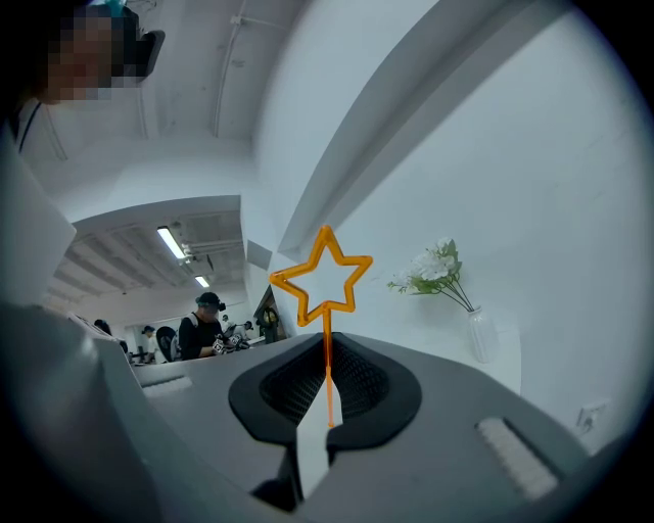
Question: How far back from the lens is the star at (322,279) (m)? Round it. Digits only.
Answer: 0.91

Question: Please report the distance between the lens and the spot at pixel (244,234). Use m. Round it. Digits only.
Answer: 1.15

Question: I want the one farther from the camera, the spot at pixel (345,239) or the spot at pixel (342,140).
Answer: spot at pixel (345,239)

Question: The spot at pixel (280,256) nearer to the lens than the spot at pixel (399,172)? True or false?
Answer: false

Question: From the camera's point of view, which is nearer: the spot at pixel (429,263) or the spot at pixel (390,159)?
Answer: spot at pixel (429,263)

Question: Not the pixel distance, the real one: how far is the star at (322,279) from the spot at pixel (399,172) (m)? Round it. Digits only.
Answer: 0.68

